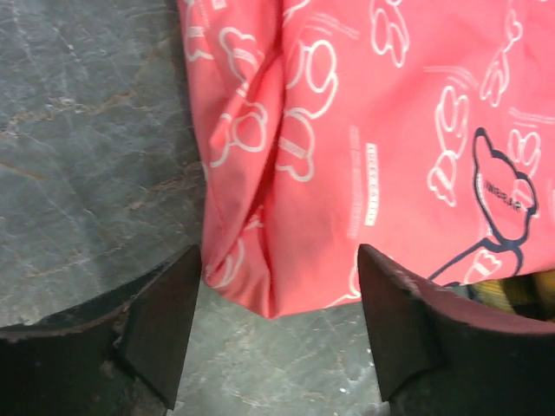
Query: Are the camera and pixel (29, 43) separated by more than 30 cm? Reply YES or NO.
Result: NO
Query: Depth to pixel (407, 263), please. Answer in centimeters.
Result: ~18.9 cm
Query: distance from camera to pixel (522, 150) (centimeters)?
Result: ~25.0 cm
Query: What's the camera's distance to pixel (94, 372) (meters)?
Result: ~0.065 m
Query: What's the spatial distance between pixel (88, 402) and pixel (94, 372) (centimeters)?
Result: ~0.7 cm
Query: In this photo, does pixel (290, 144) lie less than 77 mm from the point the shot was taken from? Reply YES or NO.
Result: NO
